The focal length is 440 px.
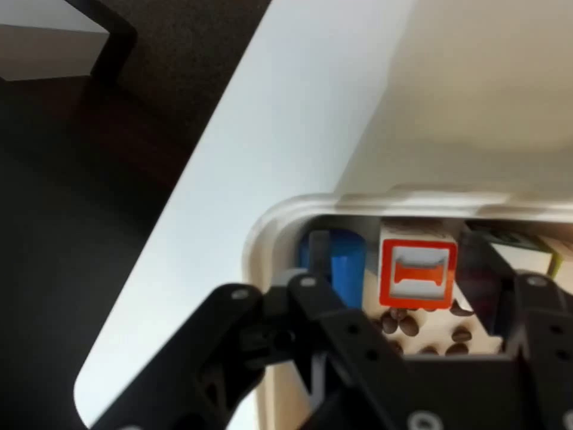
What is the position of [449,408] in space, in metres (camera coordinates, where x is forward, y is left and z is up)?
(0.073, -0.028, -0.033)

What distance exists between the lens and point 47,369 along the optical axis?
2.067 ft

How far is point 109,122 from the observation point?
0.864m

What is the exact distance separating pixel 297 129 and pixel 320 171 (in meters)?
0.022

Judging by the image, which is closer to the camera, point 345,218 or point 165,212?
point 345,218

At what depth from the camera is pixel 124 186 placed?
0.564 meters

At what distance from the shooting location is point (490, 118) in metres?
0.184

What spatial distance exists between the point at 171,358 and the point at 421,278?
11.0 centimetres

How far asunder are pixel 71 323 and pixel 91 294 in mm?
58

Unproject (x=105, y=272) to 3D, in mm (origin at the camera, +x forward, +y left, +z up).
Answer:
(555, 223, -71)

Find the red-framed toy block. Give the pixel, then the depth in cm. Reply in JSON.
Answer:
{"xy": [419, 281], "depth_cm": 17.3}

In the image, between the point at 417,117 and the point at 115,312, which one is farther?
the point at 115,312

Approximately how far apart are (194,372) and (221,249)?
5.54 inches

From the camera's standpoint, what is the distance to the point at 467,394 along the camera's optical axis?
84mm

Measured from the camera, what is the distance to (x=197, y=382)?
87 mm

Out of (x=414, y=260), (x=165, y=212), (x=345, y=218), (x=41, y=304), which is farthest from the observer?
(x=41, y=304)

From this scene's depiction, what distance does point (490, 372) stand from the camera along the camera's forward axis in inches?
3.53

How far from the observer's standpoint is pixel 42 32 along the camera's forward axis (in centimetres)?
72.8
